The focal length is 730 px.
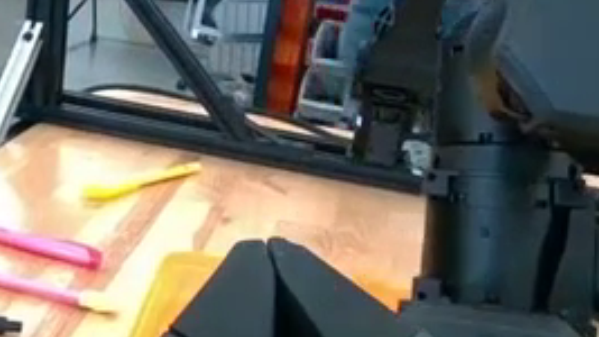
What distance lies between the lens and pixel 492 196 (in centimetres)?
28.2

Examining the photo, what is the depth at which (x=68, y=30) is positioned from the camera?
0.746m

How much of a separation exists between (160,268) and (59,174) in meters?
0.187

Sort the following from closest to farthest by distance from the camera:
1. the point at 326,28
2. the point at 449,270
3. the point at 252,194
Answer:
the point at 449,270
the point at 252,194
the point at 326,28

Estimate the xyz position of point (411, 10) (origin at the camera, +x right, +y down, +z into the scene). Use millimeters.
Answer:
(96, -139, 652)

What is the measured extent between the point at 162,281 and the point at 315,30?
2096mm

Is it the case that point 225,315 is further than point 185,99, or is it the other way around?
point 185,99

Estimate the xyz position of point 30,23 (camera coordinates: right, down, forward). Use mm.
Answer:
(-276, -149, 708)

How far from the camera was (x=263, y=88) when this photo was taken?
8.528 feet

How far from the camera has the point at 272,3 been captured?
2.530 metres

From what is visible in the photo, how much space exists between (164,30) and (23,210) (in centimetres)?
25.5

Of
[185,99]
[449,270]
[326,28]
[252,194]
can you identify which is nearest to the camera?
[449,270]

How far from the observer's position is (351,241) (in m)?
0.604

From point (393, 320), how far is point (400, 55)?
62.7 centimetres

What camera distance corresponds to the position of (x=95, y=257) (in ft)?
1.604

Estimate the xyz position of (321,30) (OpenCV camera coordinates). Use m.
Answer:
(0.067, -0.465, 2.460)

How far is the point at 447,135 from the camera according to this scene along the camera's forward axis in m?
0.295

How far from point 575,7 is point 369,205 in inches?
18.57

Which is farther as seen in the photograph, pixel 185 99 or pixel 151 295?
pixel 185 99

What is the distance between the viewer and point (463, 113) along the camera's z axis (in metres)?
0.284

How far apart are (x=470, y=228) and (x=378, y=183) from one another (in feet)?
1.489

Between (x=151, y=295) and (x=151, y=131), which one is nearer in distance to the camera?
(x=151, y=295)

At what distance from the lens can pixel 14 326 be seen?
39.8cm
